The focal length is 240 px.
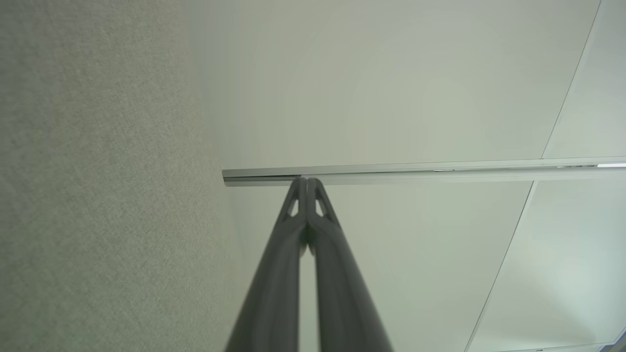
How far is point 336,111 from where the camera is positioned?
66.3 centimetres

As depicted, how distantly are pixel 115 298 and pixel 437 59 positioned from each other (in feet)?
2.416

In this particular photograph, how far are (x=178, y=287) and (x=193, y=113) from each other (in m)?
0.206

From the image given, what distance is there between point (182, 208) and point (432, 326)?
109.1 centimetres

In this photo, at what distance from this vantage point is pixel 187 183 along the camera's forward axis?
11.11 inches

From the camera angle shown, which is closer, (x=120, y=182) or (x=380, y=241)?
(x=120, y=182)

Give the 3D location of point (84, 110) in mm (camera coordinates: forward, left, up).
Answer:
(162, 158, 40)

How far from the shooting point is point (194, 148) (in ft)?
0.998

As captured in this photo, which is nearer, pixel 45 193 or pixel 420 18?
pixel 45 193

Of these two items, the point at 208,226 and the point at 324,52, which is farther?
the point at 324,52

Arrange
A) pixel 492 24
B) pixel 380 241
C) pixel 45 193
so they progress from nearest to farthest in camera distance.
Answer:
1. pixel 45 193
2. pixel 492 24
3. pixel 380 241

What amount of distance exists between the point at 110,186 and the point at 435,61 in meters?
0.694

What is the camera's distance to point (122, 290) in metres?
0.184

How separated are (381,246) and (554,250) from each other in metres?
0.584

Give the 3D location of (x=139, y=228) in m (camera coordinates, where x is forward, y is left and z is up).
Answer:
(0.204, 0.149, -0.051)

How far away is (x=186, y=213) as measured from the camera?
0.898 ft

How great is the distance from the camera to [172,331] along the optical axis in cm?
23.8

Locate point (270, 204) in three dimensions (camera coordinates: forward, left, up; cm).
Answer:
(76.4, 13.1, -11.4)

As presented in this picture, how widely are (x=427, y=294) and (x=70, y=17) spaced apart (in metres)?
1.092

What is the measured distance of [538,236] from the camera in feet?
2.484

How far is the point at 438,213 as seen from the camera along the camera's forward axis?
752 millimetres

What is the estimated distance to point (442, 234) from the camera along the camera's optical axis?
0.779 m

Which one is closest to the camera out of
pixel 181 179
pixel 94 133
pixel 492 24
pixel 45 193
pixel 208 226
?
pixel 45 193
